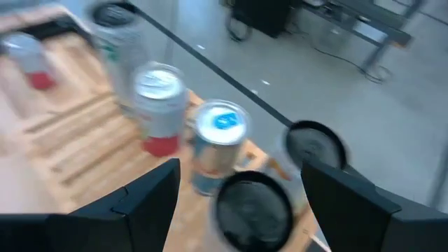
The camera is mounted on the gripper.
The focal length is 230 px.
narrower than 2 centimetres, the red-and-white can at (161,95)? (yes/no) no
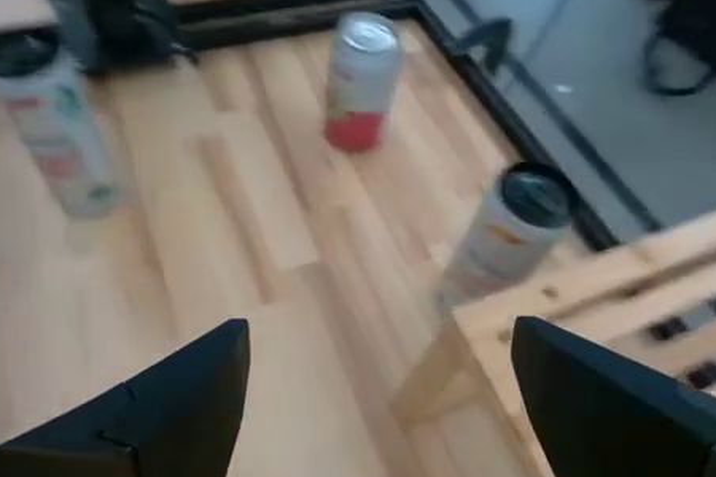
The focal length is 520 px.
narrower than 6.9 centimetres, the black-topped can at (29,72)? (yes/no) yes
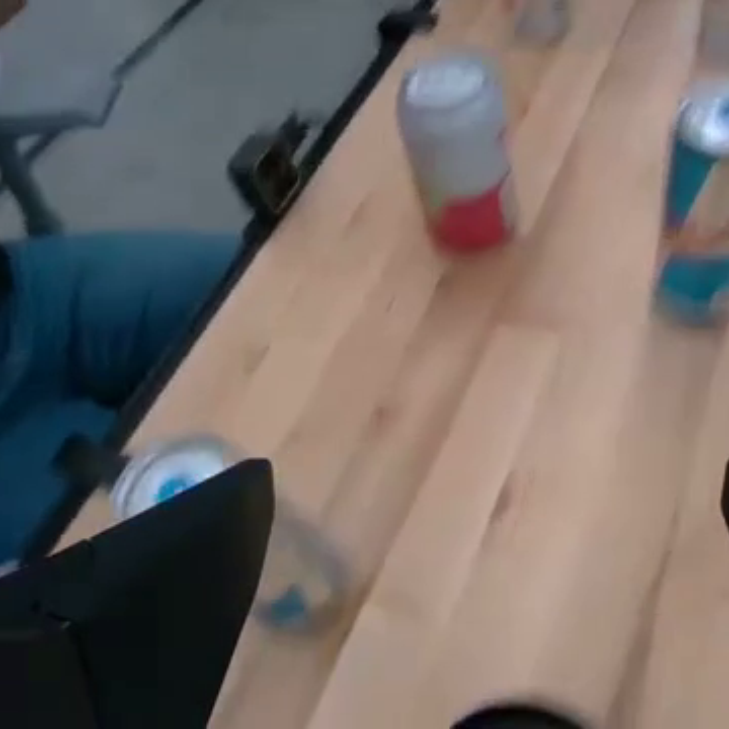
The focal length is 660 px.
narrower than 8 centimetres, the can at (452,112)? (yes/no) yes
